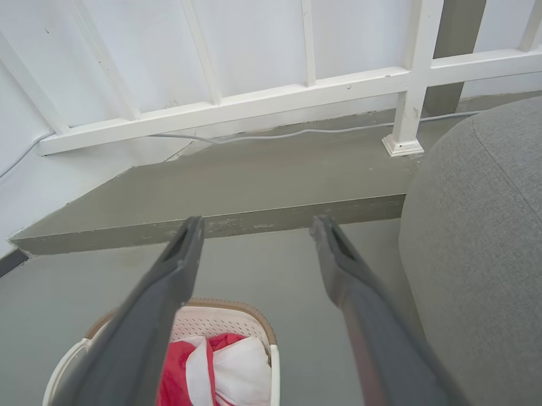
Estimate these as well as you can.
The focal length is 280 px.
Q1. Where in the image do you see a white railing, and how far from the camera (in millimetres)?
A1. 283,102, 559 mm

Q2. Give me the direct distance from pixel 372,103 to the basket seen at 226,318. Give it in millimetres.
A2. 677

Q3. Pixel 469,338 or pixel 293,119: which one is farther away from the camera?
A3. pixel 293,119

